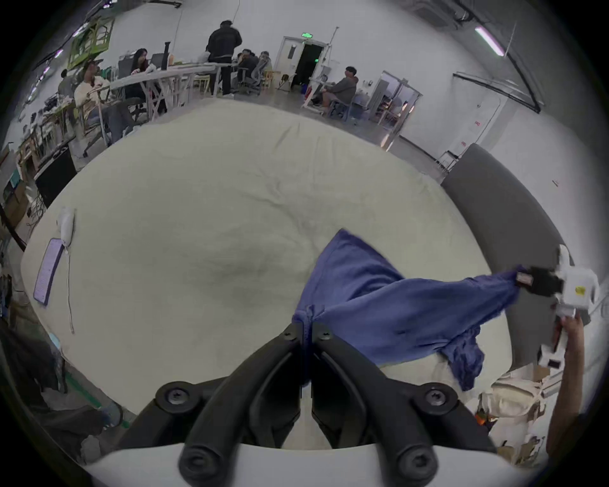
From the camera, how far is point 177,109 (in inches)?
26.31

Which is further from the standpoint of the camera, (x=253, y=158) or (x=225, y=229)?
(x=253, y=158)

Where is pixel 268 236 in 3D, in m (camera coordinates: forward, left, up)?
(0.354, 0.071, 0.016)

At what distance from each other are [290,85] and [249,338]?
7173 millimetres

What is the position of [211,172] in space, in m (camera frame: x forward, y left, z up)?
(0.415, 0.248, 0.190)

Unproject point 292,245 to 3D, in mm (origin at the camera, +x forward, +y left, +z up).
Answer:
(360, 24, -2)

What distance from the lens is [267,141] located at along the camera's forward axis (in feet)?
2.003

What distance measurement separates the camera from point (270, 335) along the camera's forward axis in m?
0.247

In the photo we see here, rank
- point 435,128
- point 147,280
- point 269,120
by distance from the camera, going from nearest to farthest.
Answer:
point 147,280
point 269,120
point 435,128

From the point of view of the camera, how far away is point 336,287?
13.01 inches

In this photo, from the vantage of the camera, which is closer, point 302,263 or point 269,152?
point 302,263

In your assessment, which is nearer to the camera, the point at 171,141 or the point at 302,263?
the point at 302,263

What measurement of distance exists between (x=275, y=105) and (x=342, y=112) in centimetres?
181.0

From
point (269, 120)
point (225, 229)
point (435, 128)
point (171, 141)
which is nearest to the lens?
point (225, 229)

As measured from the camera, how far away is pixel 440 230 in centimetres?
65.0

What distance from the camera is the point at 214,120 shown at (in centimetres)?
63.5

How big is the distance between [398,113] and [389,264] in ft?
24.838

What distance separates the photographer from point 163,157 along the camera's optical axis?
0.401 metres

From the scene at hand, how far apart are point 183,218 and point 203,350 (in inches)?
9.94

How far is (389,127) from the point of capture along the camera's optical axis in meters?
5.551

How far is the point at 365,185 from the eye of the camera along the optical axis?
2.044 ft

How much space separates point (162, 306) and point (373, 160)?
1.028 metres

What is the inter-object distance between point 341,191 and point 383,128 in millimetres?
7084
